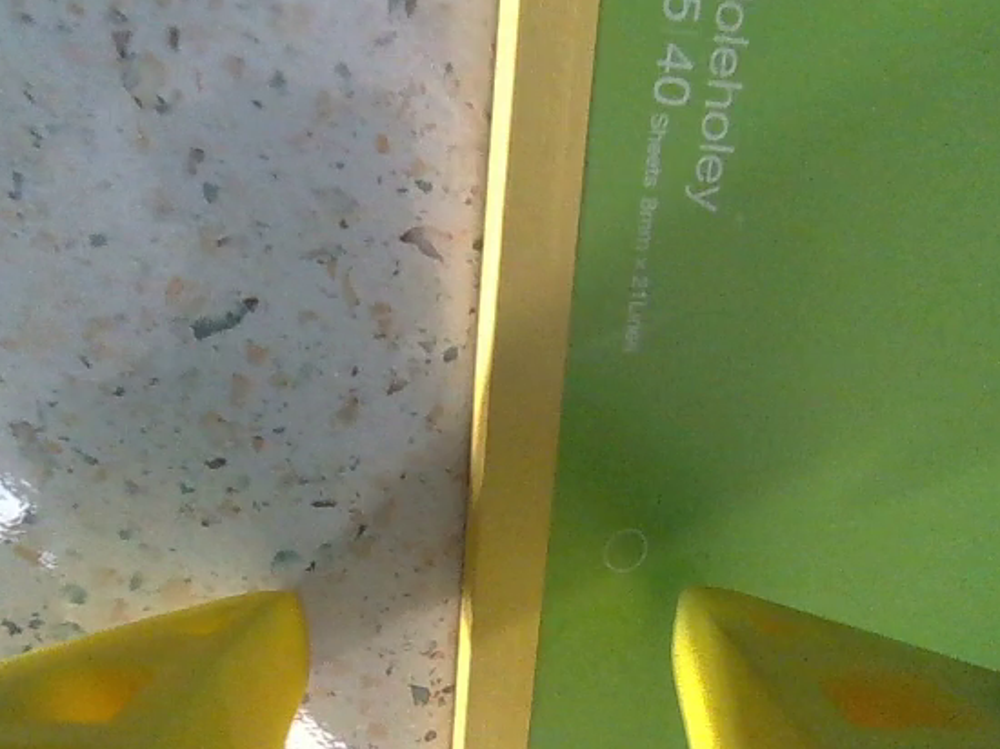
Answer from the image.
**Should the gripper move down or up in the image to stay away from the green book at 800,291?**
Down.

**Keeping the gripper fixed, which way in the image must the green book at 800,291 be moved to line up with it: left or right?**
Left.

**Relative to the green book at 800,291, which way is the yellow book at 528,291 in the photo: right or left?**
Left.

